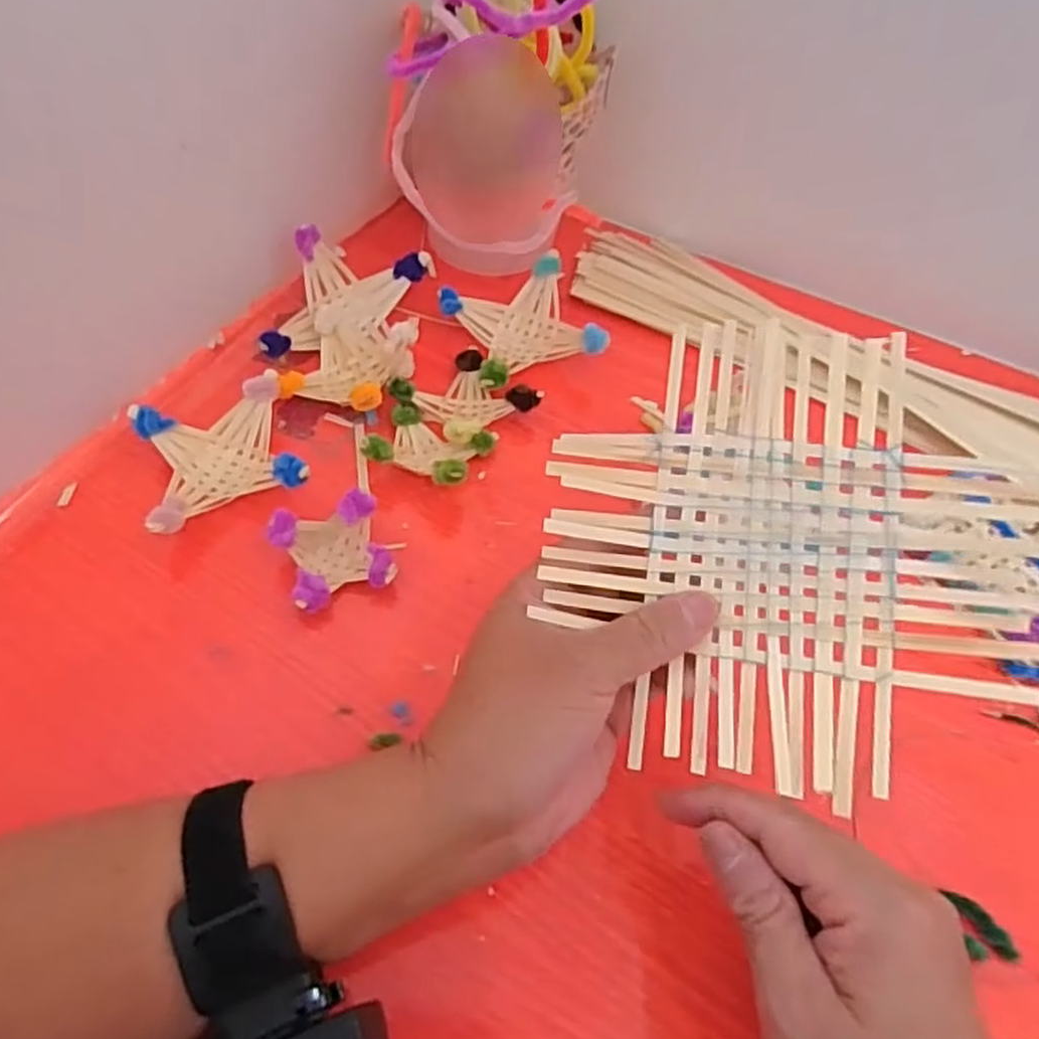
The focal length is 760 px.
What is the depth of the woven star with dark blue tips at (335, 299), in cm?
48.5
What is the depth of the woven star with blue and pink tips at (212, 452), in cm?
42.2
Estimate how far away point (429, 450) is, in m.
0.418
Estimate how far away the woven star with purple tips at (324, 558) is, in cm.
39.1
